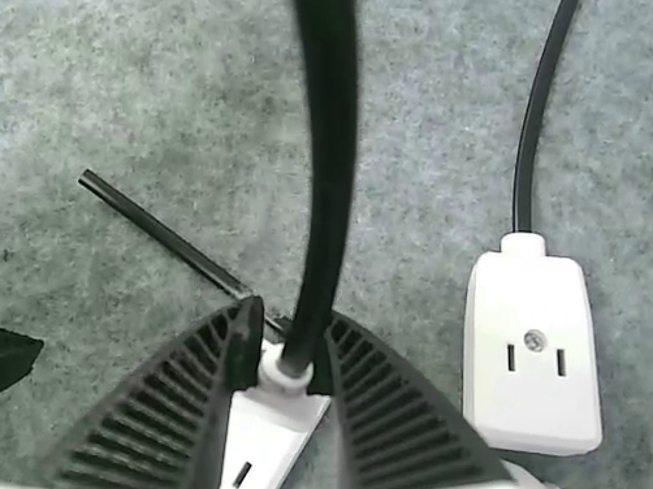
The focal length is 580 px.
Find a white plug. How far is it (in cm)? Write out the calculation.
Location: (532, 393)
Edge pixels: (532, 234), (532, 451)
Span in the image = 451 − 234 = 217 px
True span ≈ 5.7 cm
Distance = focal length × true span ÷ span in the image = 580 × 5.7 ÷ 217 = 15.2 cm
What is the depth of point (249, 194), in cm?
19.0
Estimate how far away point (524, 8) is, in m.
0.201
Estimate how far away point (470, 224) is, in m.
0.181
